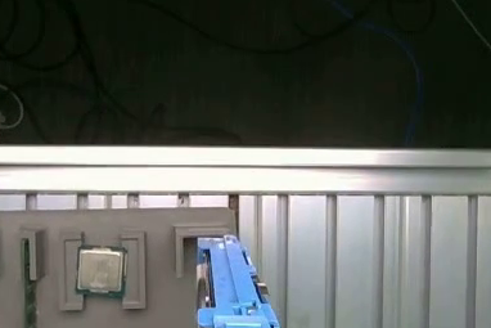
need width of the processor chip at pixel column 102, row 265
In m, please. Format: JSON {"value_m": 0.034}
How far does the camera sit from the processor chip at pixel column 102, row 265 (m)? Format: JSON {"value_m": 0.379}
